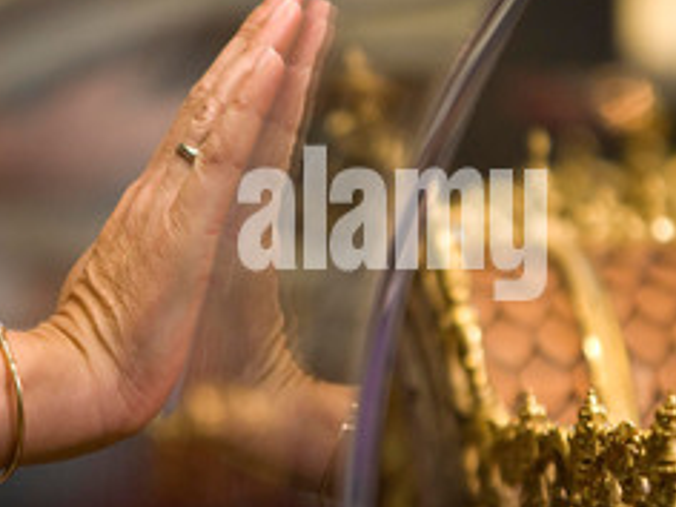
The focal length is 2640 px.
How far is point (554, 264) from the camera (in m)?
1.463
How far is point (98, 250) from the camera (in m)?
1.057
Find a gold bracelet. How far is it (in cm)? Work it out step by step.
Position in the image: (15, 393)
Edge pixels: (1, 322), (12, 474)
Size in pixels = sqrt((12 - 1)**2 + (474 - 322)**2) = 152 px
True size ~ 6.0 cm
Depth = focal length * true size / size in pixels = 2640 * 6.0 / 152 = 104.2 cm
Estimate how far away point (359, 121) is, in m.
1.035
